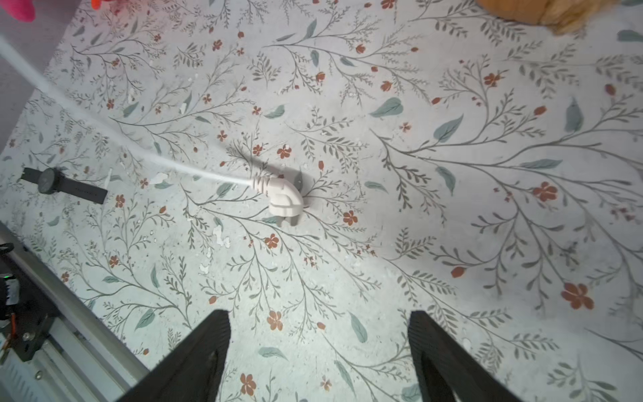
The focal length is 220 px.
[INFO] Euclidean distance to the brown plush toy from fingertips (centimeters): 29
